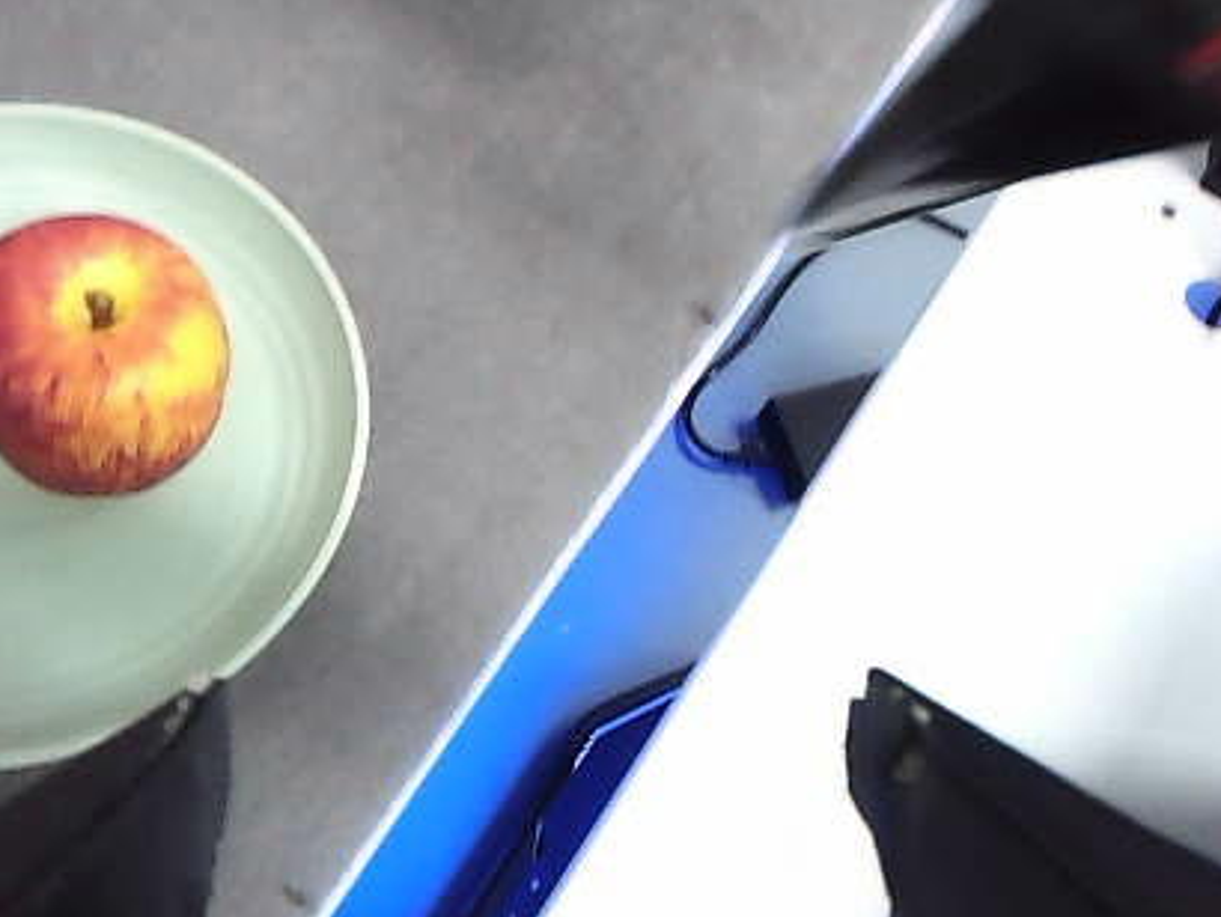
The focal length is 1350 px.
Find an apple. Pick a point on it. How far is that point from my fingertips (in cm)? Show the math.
Where the fingertips would meet: pixel (542, 718), depth ≈ 13.3 cm
Apple: pixel (87, 323), depth ≈ 34.2 cm
Forward = object depth − fingertip depth = 34.2 − 13.3 = 20.9 cm
Right of the fingertips ≈ -11.5 cm
Down from the fingertips ≈ -5.8 cm
Distance = √(forward² + right² + down²) = √(20.9² + (-11.5)² + (-5.8)²) = 24.5 cm
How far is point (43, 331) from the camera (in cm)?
33.8
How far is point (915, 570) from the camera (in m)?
0.42
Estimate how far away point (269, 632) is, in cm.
37.6
